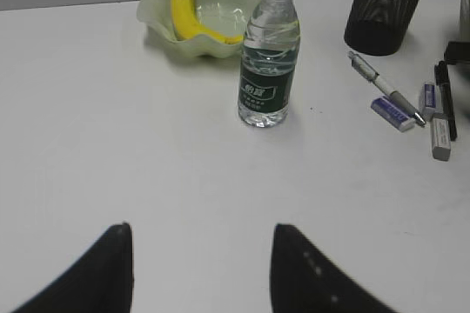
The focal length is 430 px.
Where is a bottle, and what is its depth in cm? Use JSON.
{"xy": [269, 51], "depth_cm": 41.9}
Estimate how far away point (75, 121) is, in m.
0.507
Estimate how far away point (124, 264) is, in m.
0.106
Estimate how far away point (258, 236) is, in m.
0.398
